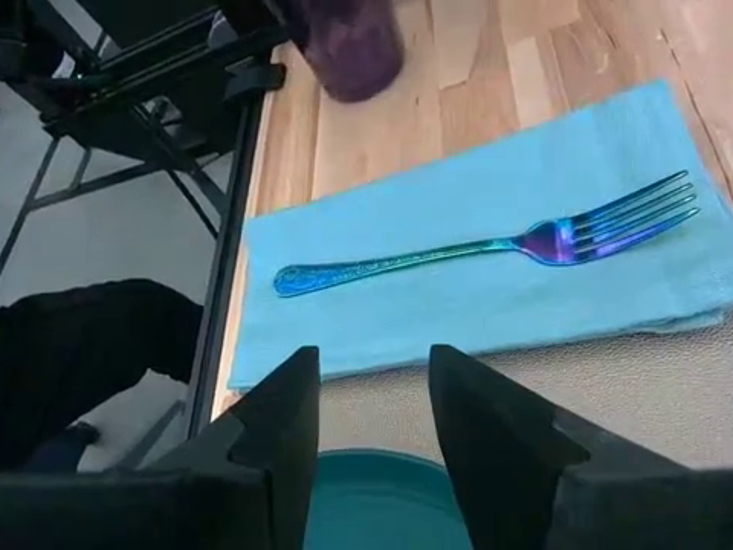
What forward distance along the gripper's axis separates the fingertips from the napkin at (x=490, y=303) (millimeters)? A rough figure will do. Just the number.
109

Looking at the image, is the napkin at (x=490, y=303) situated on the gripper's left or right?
right

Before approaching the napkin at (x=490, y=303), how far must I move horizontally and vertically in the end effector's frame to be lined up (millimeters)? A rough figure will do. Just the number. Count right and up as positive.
[64, -33]

